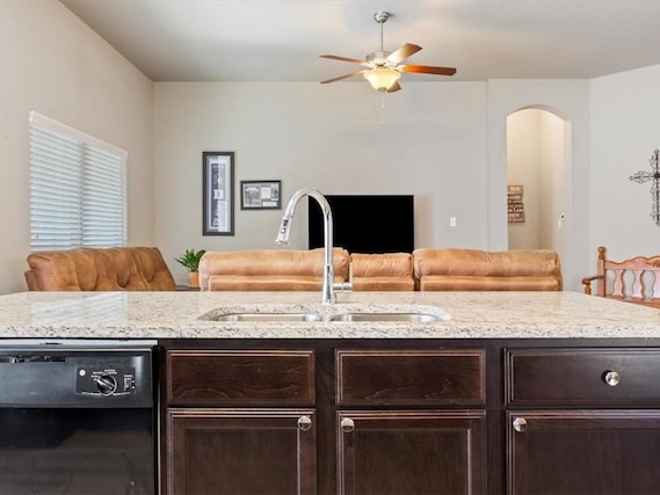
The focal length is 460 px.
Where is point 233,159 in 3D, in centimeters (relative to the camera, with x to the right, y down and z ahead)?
(-114, -105, 546)

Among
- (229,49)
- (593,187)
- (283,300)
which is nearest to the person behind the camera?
(283,300)

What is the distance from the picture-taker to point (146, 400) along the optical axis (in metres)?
1.06

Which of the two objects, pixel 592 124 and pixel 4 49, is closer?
pixel 4 49

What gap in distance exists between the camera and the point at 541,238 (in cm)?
649

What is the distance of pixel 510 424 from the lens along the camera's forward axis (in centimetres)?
108

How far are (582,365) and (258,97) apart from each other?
16.6 ft

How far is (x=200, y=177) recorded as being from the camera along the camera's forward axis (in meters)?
5.47

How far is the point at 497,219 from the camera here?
212 inches

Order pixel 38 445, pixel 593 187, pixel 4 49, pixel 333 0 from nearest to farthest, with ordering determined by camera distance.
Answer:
pixel 38 445
pixel 4 49
pixel 333 0
pixel 593 187

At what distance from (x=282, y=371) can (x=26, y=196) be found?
274 cm

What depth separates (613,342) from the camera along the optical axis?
107cm

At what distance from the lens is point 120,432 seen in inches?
42.2

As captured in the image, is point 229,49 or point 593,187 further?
point 593,187

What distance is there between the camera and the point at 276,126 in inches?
216

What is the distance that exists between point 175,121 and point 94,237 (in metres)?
2.03

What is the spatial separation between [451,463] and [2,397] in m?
1.05

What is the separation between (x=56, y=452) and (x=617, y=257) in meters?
5.67

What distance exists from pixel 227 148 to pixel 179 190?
30.0 inches

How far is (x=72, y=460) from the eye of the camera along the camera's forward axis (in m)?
1.07

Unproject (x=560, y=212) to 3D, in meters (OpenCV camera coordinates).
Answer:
(2.85, -0.43, 5.75)

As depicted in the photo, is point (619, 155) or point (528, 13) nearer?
point (528, 13)

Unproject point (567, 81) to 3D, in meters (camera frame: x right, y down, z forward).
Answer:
(2.75, -1.92, 5.38)
